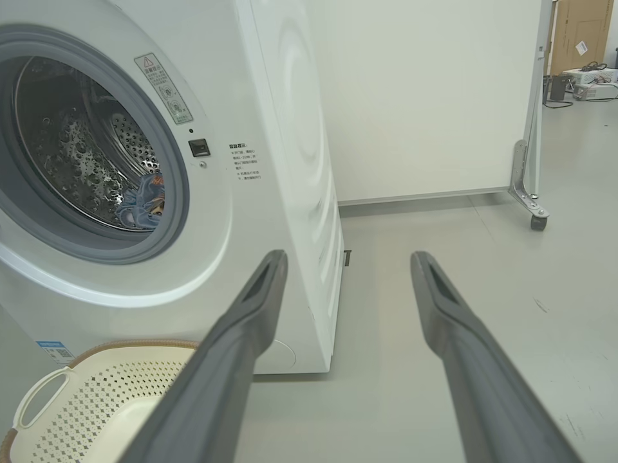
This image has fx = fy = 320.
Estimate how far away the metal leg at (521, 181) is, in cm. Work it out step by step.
True size ≈ 23.5 cm
Edges: (513, 154), (537, 229)
Size in pixels = sqrt((537 - 513)^2 + (229 - 154)^2) = 79 px
Depth = focal length * true size / size in pixels = 320 * 23.5 / 79 = 95.2 cm
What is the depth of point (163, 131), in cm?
35.5
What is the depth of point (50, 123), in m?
0.523
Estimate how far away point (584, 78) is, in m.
2.194
